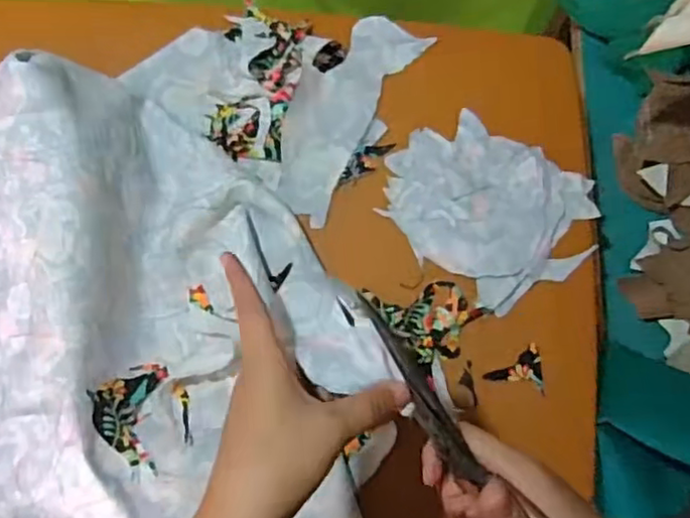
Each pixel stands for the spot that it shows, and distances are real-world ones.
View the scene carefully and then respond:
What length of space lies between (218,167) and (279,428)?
0.307 meters

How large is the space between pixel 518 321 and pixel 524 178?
0.129m

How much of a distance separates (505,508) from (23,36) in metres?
0.758

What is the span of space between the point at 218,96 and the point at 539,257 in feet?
1.071

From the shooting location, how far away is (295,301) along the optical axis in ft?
1.314

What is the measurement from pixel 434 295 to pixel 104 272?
10.72 inches

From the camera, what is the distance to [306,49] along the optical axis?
60.4 centimetres

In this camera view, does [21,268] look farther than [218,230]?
No

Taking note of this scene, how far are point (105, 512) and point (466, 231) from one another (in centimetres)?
36.8

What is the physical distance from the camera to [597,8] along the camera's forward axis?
748 millimetres

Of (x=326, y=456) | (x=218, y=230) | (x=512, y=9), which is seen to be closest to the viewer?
(x=326, y=456)

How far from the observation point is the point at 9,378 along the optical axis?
1.708 ft

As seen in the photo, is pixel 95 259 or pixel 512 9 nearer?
pixel 95 259

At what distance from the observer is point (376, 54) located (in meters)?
0.623

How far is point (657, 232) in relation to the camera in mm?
687

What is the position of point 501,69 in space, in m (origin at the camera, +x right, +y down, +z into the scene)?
(0.149, -0.181, 0.631)

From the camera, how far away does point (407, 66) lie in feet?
2.050

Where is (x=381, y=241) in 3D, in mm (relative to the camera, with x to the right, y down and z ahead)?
(32, -16, 585)

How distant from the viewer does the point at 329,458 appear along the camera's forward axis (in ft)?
1.021

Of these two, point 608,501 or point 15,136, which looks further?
point 608,501

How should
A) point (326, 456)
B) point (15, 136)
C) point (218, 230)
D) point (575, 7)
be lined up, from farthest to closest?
point (575, 7) → point (218, 230) → point (15, 136) → point (326, 456)

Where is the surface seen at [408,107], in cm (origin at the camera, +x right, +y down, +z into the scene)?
(5.9, -14.1, 61.6)

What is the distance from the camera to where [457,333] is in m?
0.560
